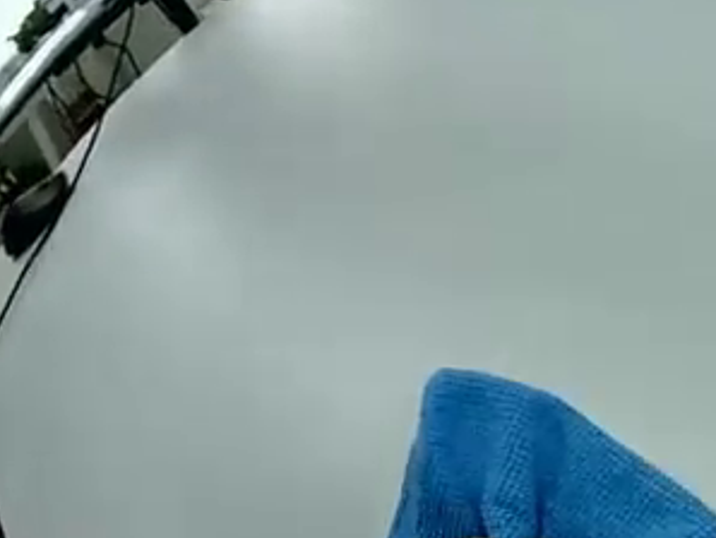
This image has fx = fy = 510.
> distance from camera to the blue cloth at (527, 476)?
It's roughly 108 mm from the lens.
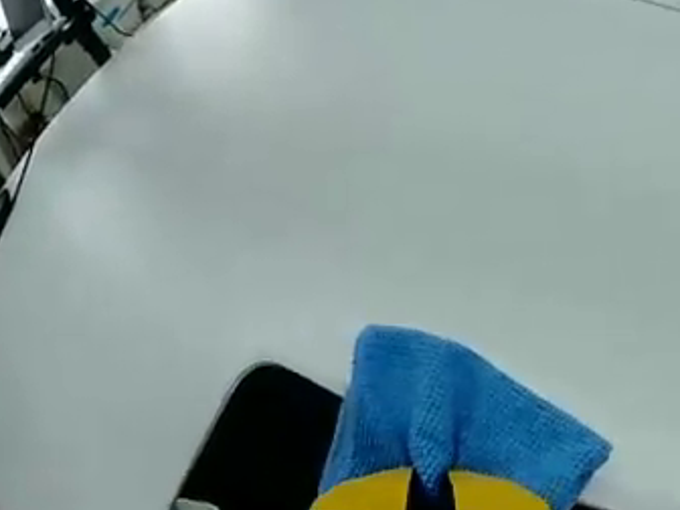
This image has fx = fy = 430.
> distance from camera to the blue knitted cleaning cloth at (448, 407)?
It's roughly 116 mm from the lens.
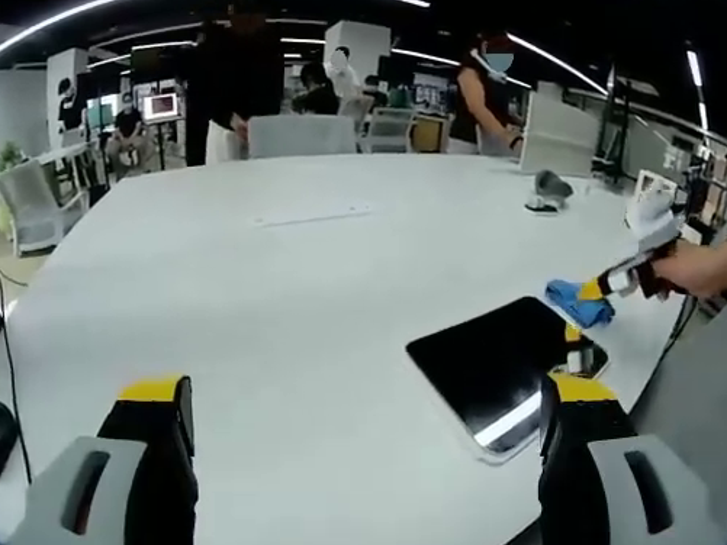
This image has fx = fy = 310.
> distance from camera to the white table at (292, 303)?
It's roughly 395 mm from the lens.
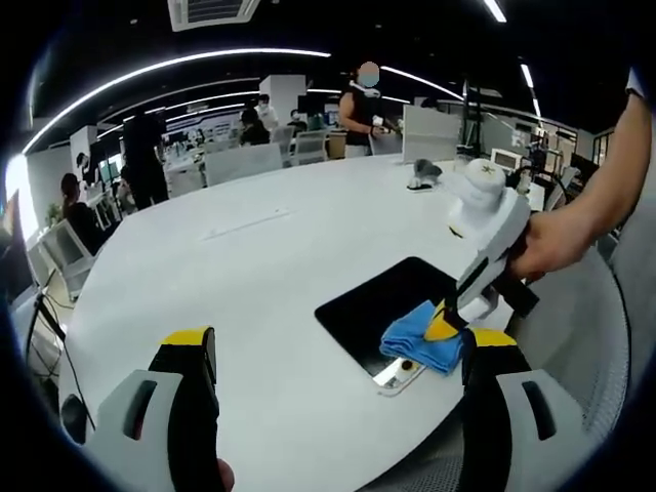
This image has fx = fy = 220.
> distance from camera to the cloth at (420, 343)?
It's roughly 229 mm from the lens.
